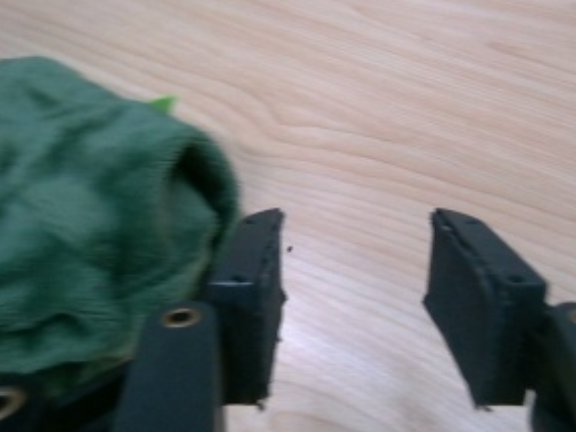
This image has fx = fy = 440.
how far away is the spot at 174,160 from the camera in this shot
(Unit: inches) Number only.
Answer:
6.5
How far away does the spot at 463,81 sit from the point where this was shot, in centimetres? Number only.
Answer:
22.5
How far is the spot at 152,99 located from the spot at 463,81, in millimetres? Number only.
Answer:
174
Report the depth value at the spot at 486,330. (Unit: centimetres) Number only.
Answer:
7.2
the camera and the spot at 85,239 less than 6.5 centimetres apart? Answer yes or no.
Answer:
No
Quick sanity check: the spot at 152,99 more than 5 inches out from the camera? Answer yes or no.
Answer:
Yes
